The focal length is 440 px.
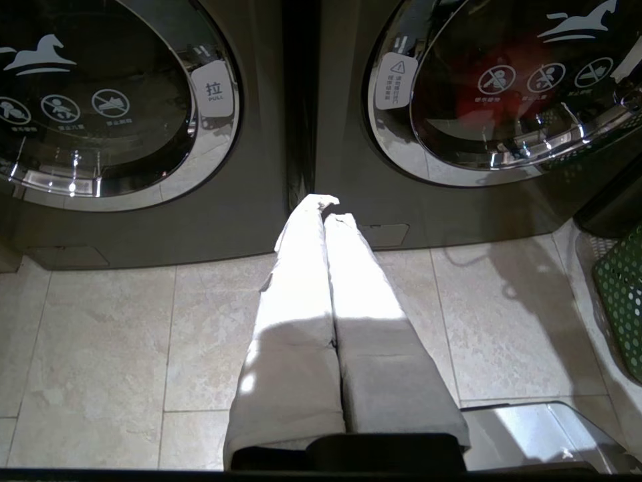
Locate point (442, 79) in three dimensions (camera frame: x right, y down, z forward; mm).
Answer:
(180, -243, 682)

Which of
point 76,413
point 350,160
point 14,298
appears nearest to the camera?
point 350,160

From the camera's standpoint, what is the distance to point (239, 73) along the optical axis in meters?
0.636

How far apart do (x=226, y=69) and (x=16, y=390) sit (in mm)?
917

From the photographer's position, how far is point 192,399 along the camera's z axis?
996mm

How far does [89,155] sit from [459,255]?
0.919 metres

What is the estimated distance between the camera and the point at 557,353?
1085 mm

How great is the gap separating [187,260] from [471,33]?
0.826 meters

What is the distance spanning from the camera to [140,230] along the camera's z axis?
965 mm

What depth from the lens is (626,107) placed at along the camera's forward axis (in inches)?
31.37

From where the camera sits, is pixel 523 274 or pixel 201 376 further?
pixel 523 274

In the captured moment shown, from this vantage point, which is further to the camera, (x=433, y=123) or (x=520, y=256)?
(x=520, y=256)

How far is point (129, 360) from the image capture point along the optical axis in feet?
3.379

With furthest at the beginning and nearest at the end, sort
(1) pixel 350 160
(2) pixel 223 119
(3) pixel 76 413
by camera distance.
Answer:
(3) pixel 76 413 → (1) pixel 350 160 → (2) pixel 223 119

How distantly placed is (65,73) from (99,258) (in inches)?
22.77

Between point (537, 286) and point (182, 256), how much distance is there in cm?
90.9

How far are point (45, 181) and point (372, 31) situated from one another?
2.007 feet

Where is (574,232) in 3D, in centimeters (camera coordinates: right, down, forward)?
(68.3, -2.3, 125.1)

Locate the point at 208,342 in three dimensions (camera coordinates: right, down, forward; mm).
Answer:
(-280, 249, 1062)

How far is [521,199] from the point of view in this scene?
1033 millimetres

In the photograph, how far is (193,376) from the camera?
1.021 m

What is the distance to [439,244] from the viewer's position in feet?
3.864

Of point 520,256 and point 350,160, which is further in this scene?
point 520,256
